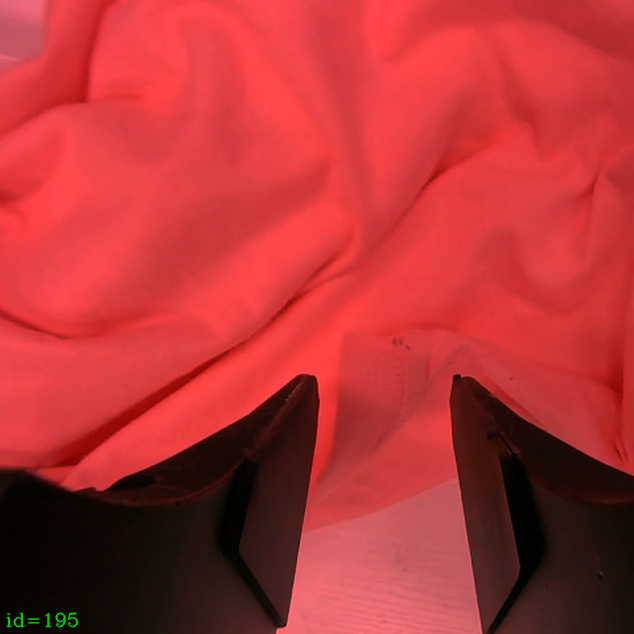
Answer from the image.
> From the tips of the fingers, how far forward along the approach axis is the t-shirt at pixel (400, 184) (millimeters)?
55 millimeters
